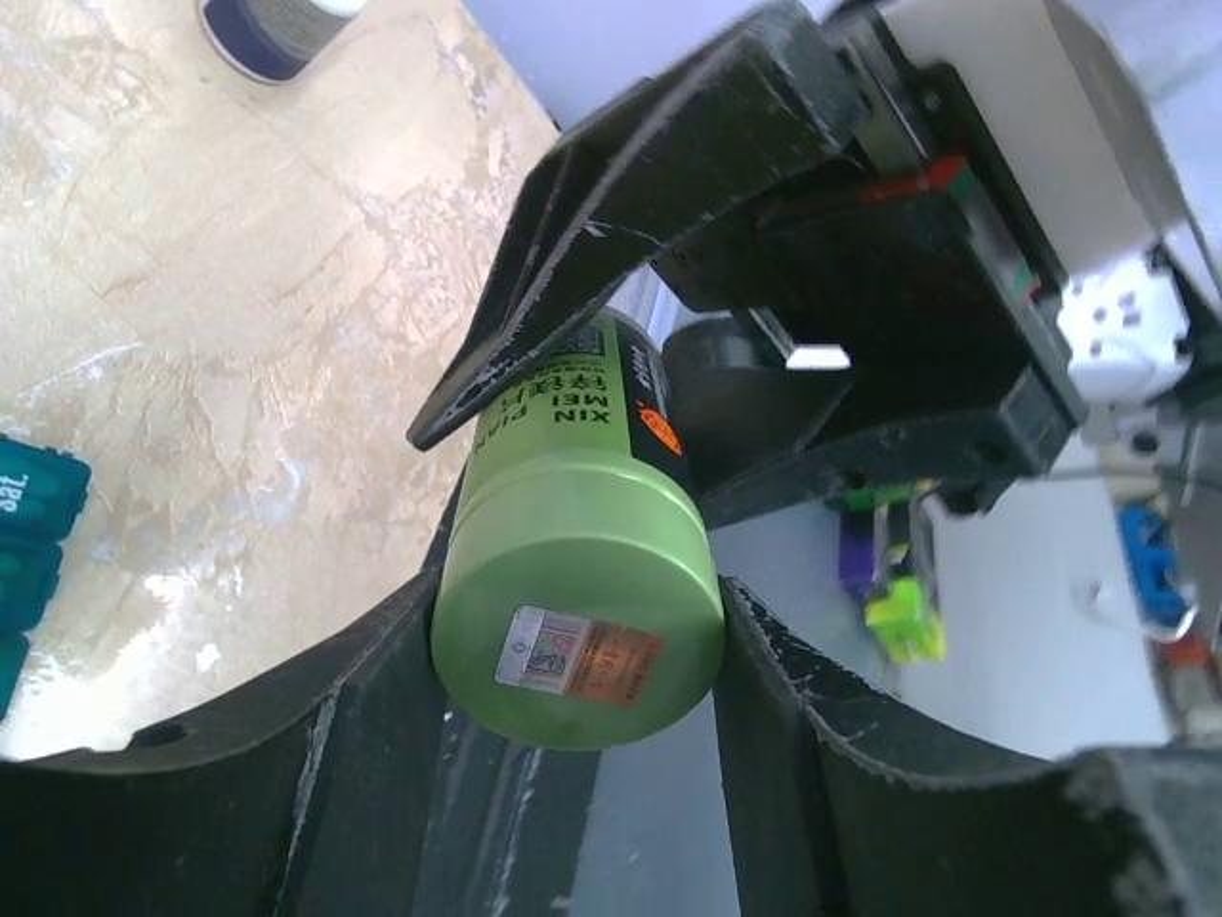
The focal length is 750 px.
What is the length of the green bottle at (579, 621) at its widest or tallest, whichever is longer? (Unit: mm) 73
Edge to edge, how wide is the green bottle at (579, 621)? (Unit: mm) 43
